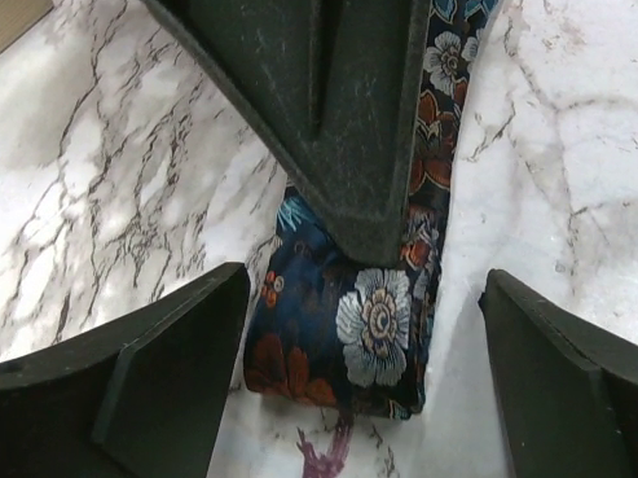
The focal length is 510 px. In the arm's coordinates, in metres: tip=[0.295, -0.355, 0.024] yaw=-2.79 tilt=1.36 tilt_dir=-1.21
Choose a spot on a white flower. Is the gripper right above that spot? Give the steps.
White flower: at (374, 314)
Where the gripper would land: (360, 283)
Gap right in the image ≈ 0.007 m
Gap up in the image ≈ -0.019 m
Image right, in the arm's axes = (cos(yaw), sin(yaw)) = (cos(-2.79), sin(-2.79)) = (-0.939, -0.344)
Image up, in the arm's axes = (-sin(yaw), cos(yaw)) = (0.344, -0.939)
Move = gap right · image right + gap up · image up = 0.007 · (-0.939, -0.344) + (-0.019) · (0.344, -0.939) = (-0.013, 0.015) m
New position = tip + move = (0.295, -0.355) + (-0.013, 0.015) = (0.282, -0.340) m
Length of the move = √((-0.013)² + 0.015²) = 0.01985 m
Lined up (within 0.02 m)? 0.01985 < 0.02, so yes
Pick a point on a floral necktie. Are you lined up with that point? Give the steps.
Floral necktie: at (341, 327)
Where the gripper would land: (360, 283)
Gap right in the image ≈ -0.001 m
Gap up in the image ≈ -0.021 m
Image right, in the arm's axes = (cos(yaw), sin(yaw)) = (cos(-2.79), sin(-2.79)) = (-0.939, -0.344)
Image up, in the arm's axes = (-sin(yaw), cos(yaw)) = (0.344, -0.939)
Move = gap right · image right + gap up · image up = -0.001 · (-0.939, -0.344) + (-0.021) · (0.344, -0.939) = (-0.006, 0.020) m
New position = tip + move = (0.295, -0.355) + (-0.006, 0.020) = (0.289, -0.335) m
Length of the move = √((-0.006)² + 0.020²) = 0.021 m
Lined up (within 0.02 m)? 0.021 ≥ 0.02, so no
